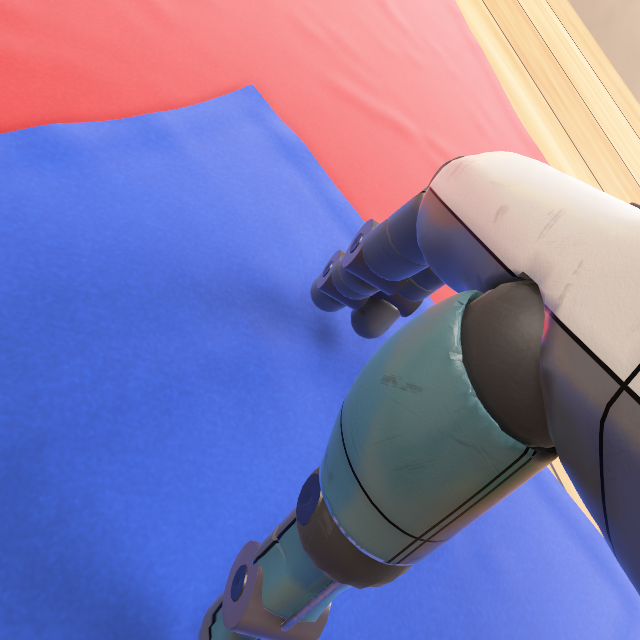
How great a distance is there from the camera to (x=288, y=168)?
31.9 centimetres

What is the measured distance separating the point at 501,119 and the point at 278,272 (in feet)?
1.13

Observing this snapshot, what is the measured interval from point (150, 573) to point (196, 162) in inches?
7.53

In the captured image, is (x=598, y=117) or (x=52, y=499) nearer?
(x=52, y=499)

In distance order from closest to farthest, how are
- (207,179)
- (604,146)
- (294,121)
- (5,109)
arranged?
(5,109)
(207,179)
(294,121)
(604,146)

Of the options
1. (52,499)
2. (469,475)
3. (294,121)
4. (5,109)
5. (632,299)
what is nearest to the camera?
(632,299)

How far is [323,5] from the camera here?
1.430 ft

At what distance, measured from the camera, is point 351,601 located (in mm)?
222

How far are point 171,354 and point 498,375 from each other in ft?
0.53

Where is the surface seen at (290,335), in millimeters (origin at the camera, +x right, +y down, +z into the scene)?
(-14, 7, 264)

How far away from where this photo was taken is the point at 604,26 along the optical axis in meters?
1.96

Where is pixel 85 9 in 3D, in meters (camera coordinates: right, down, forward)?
(-0.125, -0.166, 0.297)

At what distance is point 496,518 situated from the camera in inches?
11.12

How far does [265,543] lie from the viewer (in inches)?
5.72

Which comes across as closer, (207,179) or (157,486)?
(157,486)

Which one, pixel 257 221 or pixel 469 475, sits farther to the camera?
pixel 257 221

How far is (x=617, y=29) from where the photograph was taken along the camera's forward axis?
1930 millimetres

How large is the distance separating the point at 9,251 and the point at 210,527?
0.13 meters

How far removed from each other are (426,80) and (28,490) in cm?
43.0

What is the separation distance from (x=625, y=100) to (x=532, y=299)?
826mm

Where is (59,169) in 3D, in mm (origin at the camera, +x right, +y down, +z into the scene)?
(-112, -65, 239)

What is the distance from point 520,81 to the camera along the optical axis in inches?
23.12

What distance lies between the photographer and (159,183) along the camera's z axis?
0.27 m
